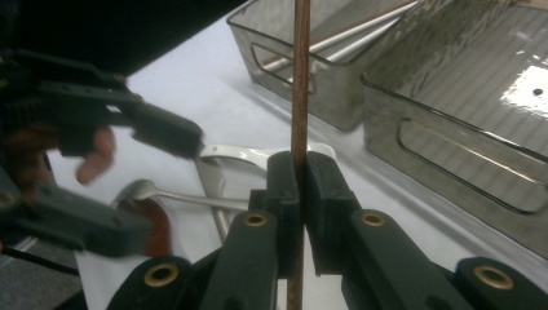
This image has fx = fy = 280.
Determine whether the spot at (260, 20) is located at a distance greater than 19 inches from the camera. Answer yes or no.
No
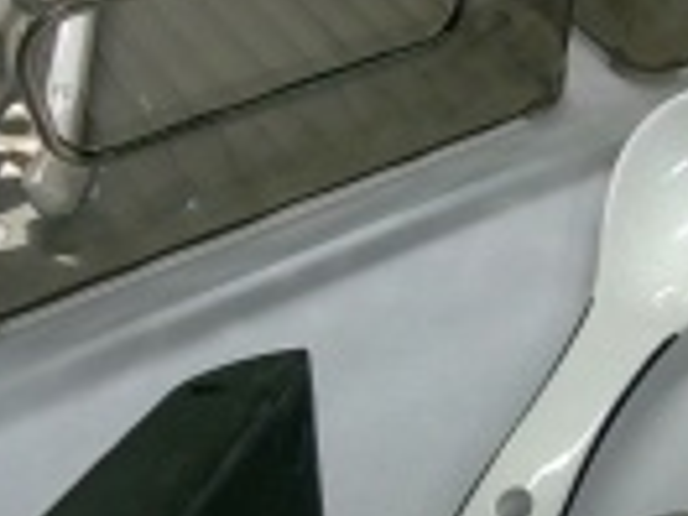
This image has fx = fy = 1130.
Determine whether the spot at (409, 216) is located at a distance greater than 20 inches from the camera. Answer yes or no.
No
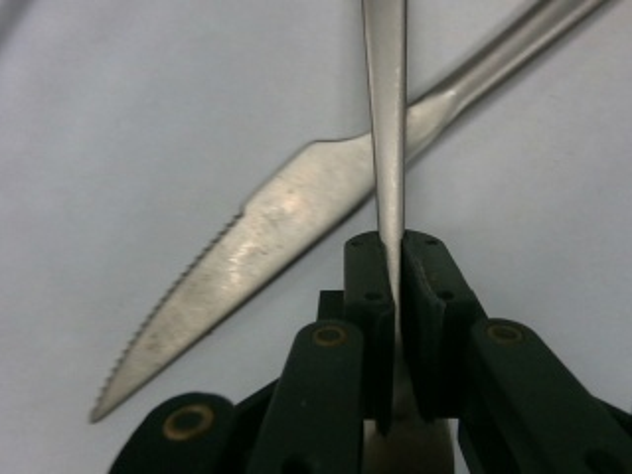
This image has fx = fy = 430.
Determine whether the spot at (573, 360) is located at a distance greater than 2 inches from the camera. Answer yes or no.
Yes
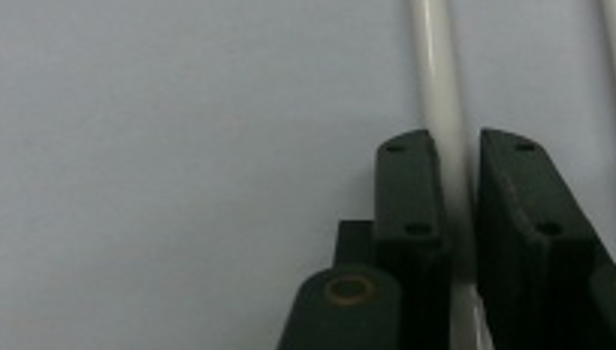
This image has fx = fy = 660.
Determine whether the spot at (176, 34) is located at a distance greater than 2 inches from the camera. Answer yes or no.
Yes
